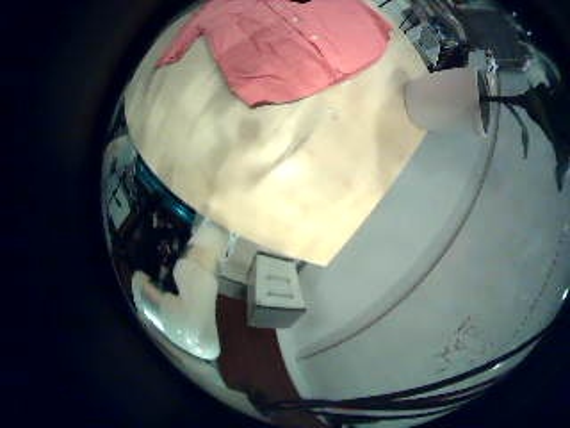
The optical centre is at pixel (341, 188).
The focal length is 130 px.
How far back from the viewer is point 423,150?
2.914 feet

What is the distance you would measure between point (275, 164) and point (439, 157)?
3.154 feet

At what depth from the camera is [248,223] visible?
0.265 metres

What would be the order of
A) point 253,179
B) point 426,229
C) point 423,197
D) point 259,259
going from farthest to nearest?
point 259,259, point 423,197, point 426,229, point 253,179

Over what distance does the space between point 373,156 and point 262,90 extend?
296mm

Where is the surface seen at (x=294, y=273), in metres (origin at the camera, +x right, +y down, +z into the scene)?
(-0.427, 0.769, 1.040)

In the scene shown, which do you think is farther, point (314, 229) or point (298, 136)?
point (314, 229)

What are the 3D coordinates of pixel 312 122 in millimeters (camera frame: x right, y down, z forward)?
(-61, -137, 256)

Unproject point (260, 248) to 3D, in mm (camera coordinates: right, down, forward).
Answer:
(-757, 562, 1060)

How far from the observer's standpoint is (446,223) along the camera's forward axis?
1.901 feet

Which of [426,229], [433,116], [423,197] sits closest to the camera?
[433,116]

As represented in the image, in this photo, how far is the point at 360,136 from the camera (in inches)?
12.27

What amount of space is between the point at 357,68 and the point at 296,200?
13.45 inches

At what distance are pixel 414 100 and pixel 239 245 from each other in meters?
1.512

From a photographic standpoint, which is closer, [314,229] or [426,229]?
[314,229]

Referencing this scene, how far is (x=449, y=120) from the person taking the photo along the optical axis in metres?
0.248

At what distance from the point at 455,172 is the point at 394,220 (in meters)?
0.486

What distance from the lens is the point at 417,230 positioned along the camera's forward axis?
67.2 centimetres

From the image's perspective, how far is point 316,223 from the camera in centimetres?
34.0

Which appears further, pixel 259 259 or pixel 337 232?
pixel 259 259

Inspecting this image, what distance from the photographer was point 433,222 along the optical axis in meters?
0.631

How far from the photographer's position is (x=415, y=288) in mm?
519

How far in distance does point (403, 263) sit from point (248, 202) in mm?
762
